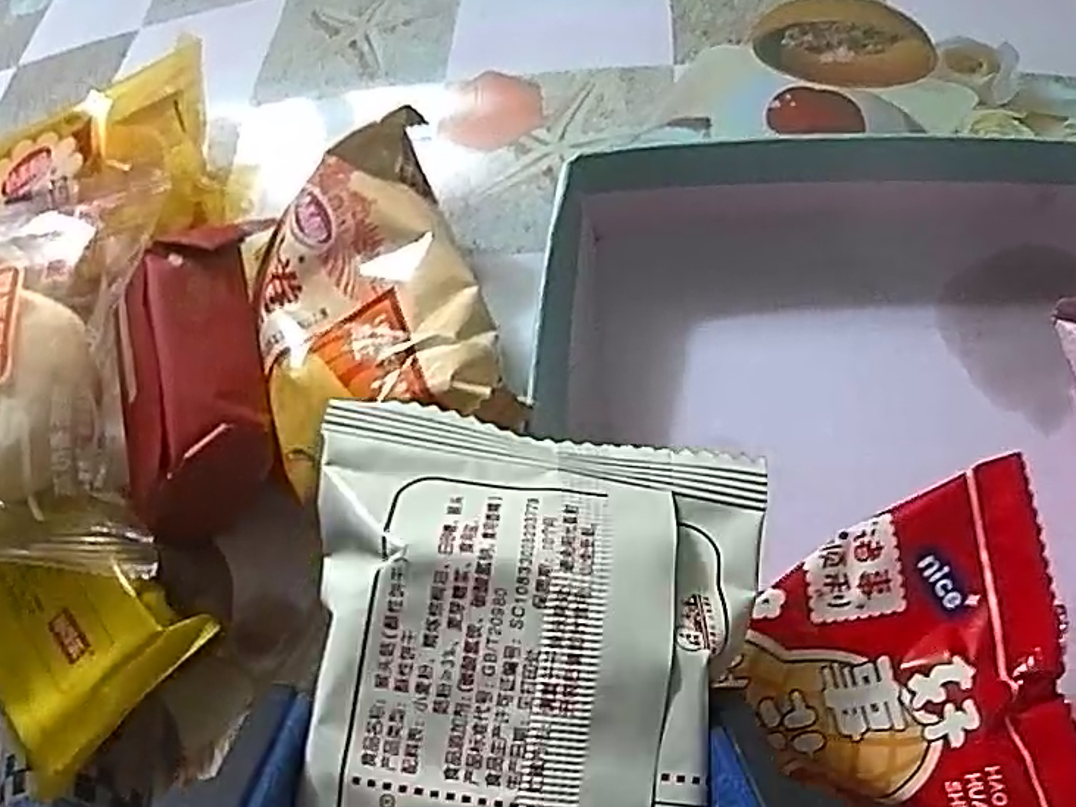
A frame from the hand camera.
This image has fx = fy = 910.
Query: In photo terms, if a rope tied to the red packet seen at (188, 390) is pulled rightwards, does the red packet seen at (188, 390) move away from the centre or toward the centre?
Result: toward the centre
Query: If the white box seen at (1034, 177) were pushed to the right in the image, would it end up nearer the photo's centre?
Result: no
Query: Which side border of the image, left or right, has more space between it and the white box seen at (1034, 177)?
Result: left
